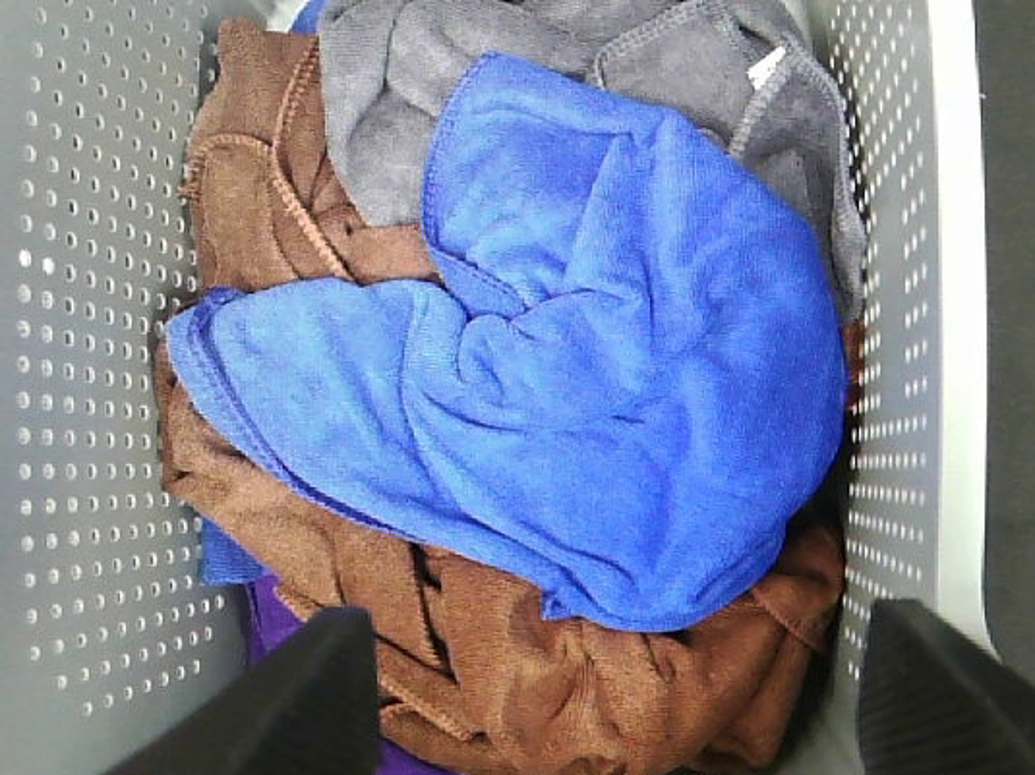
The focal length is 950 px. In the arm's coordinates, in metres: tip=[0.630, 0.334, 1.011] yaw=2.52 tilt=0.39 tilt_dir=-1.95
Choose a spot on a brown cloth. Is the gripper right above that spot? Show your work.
Brown cloth: at (517, 700)
Where the gripper would land: (661, 520)
Error right in the picture ~ -0.048 m
Error up in the picture ~ -0.060 m
Picture right, in the arm's axes = (cos(yaw), sin(yaw)) = (cos(2.52), sin(2.52)) = (-0.813, 0.582)
Picture up, in the arm's axes = (-sin(yaw), cos(yaw)) = (-0.582, -0.813)
Move = error right * picture right + error up * picture up = -0.048 * (-0.813, 0.582) + (-0.060) * (-0.582, -0.813) = (0.074, 0.021) m
Target = tip + move = (0.630, 0.334) + (0.074, 0.021) = (0.704, 0.355) m
Distance to move = sqrt(0.074**2 + 0.021**2) = 0.077 m
Lined up (within 0.02 m)? 0.077 >= 0.02, so no
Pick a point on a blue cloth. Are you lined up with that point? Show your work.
Blue cloth: at (604, 420)
Where the gripper would land: (661, 520)
Error right in the picture ~ -0.021 m
Error up in the picture ~ 0.036 m
Picture right, in the arm's axes = (cos(yaw), sin(yaw)) = (cos(2.52), sin(2.52)) = (-0.813, 0.582)
Picture up, in the arm's axes = (-sin(yaw), cos(yaw)) = (-0.582, -0.813)
Move = error right * picture right + error up * picture up = -0.021 * (-0.813, 0.582) + 0.036 * (-0.582, -0.813) = (-0.004, -0.041) m
Target = tip + move = (0.630, 0.334) + (-0.004, -0.041) = (0.626, 0.293) m
Distance to move = sqrt((-0.004)**2 + (-0.041)**2) = 0.041 m
Lined up (within 0.02 m)? 0.041 >= 0.02, so no
